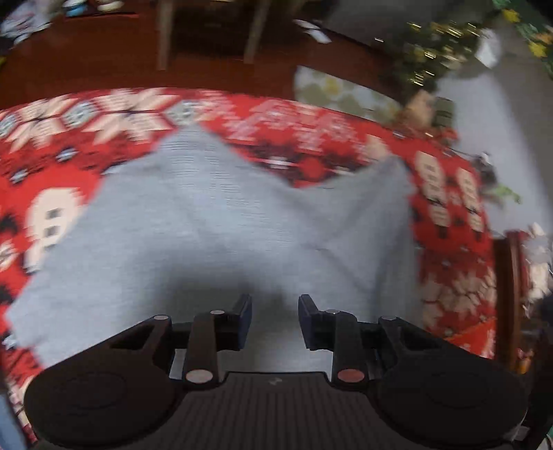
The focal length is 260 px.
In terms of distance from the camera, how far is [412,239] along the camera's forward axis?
311mm

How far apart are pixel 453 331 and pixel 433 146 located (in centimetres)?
31.5

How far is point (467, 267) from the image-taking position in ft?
1.152

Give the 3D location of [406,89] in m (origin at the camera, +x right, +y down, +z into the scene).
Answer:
(0.662, -0.775, 1.021)

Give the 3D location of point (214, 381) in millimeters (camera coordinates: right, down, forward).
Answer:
(-16, 36, 59)

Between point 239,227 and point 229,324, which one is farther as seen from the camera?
point 239,227

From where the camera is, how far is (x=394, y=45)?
96.1 centimetres

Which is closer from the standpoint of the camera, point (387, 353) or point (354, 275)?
point (387, 353)

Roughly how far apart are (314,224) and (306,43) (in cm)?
123.0

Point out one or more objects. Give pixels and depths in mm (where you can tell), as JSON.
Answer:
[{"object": "soft grey knit garment", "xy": [225, 221], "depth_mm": 232}, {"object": "checked mat", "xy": [341, 93], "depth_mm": 978}, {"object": "pale wall", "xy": [500, 121]}, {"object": "decorated tree", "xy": [439, 45]}]

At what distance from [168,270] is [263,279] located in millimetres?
87

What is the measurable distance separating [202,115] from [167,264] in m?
0.163

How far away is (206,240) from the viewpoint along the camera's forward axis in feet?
0.747

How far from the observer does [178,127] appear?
0.790 ft

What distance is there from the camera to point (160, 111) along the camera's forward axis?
23.7cm

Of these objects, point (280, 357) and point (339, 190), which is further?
point (339, 190)

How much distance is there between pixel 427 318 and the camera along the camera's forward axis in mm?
302

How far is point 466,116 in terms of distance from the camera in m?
0.889
